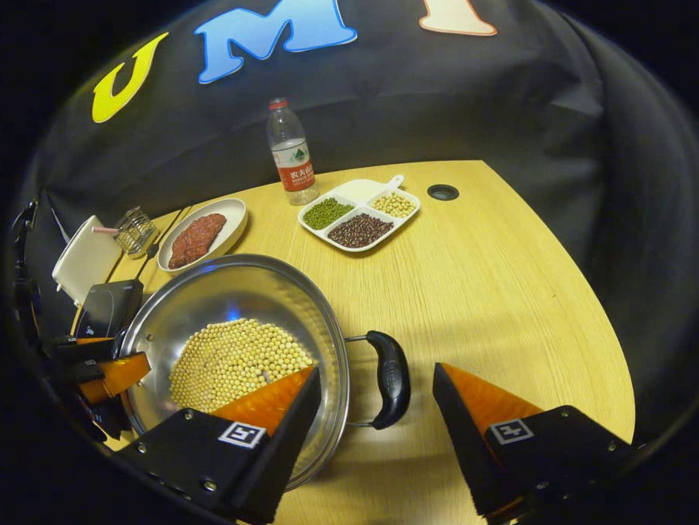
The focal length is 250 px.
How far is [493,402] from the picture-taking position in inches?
3.23

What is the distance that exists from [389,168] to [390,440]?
51.9cm

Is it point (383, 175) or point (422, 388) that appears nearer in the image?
point (422, 388)

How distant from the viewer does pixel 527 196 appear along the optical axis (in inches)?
17.92

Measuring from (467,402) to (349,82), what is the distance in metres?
0.548

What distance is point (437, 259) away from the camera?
285 millimetres

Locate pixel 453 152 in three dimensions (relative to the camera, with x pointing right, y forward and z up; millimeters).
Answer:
(222, 460, 277)

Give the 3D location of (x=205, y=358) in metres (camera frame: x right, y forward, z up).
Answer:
(-0.169, 0.230, -0.122)

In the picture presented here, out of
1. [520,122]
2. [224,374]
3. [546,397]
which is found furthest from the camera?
[520,122]

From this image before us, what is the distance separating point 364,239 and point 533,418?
28.6 centimetres

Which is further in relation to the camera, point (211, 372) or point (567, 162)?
point (567, 162)

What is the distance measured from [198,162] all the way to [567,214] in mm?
930

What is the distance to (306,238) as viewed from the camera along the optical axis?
36.8 centimetres

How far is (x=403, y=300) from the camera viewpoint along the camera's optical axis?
254 millimetres

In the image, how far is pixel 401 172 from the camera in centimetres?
46.5

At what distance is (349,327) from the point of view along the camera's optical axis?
243 mm

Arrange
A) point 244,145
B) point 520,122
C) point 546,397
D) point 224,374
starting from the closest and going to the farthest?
point 546,397 < point 224,374 < point 520,122 < point 244,145

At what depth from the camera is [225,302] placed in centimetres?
26.1

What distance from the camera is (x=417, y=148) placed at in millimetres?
465

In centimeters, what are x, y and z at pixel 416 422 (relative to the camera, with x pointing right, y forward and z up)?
(5.2, 16.0, -15.1)

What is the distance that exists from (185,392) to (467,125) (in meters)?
0.687

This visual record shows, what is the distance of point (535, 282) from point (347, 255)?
240 millimetres

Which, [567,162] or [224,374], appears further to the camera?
[567,162]
